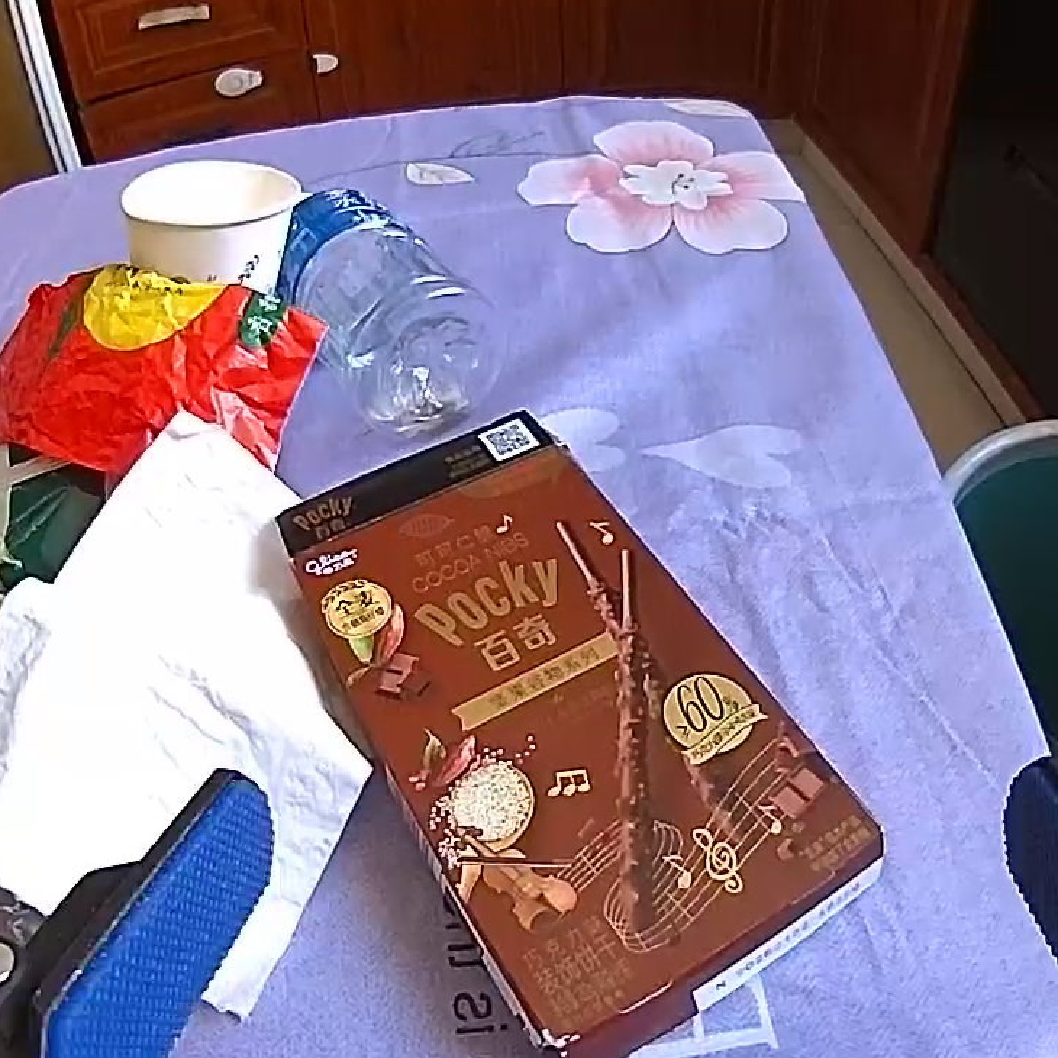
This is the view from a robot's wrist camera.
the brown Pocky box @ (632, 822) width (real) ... 0.10 m
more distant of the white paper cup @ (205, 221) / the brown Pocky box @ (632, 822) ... the white paper cup
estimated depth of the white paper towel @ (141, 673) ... 0.22 m
